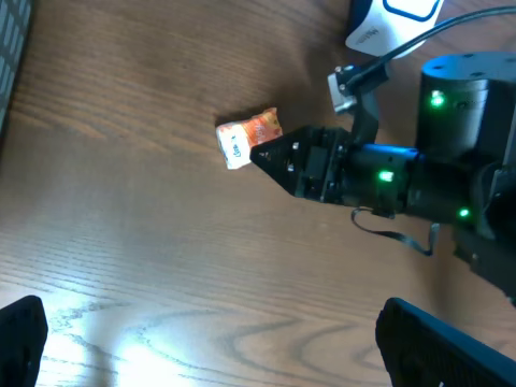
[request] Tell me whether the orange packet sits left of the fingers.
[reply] no
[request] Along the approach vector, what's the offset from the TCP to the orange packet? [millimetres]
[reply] 315 millimetres
